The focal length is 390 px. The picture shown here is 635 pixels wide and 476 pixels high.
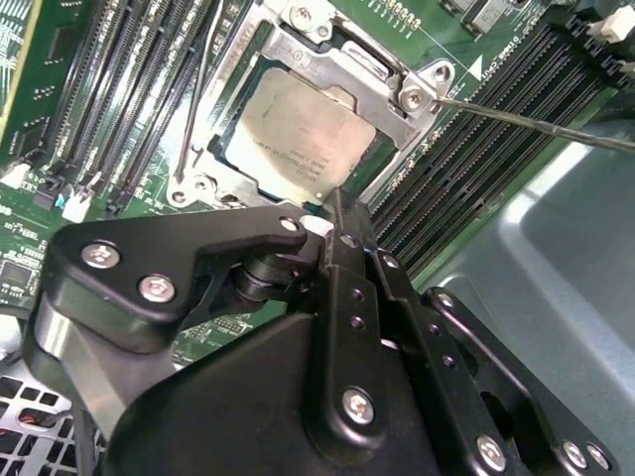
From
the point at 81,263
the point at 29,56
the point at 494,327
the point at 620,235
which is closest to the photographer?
the point at 81,263

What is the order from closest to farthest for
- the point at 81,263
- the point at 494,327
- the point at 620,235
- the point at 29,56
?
the point at 81,263 → the point at 29,56 → the point at 620,235 → the point at 494,327

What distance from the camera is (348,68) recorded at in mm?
129

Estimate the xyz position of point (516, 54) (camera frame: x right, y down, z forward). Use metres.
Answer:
(0.071, -0.064, 0.137)

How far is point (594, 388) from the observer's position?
11.4 cm

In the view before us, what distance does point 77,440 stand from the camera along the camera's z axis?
0.518 feet

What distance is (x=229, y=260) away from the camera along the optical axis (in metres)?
0.098

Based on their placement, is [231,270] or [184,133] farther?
[184,133]

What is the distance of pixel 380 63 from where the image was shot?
13.3 centimetres

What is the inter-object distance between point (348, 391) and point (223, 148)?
104mm

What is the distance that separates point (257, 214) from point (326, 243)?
0.024m

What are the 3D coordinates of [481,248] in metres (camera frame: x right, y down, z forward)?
(0.074, 0.006, 0.175)

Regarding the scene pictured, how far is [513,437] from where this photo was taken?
93 mm

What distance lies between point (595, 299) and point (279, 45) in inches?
5.18

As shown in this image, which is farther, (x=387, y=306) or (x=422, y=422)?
(x=387, y=306)

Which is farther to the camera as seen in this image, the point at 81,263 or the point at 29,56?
the point at 29,56

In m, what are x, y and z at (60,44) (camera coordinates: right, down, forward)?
(-0.072, -0.054, 0.109)

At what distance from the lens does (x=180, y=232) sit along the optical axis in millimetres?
88

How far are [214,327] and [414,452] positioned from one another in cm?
14.9

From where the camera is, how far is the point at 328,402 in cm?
6.3

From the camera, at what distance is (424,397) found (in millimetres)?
80

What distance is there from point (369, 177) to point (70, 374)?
12.1 centimetres

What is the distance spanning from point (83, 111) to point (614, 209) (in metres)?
0.188
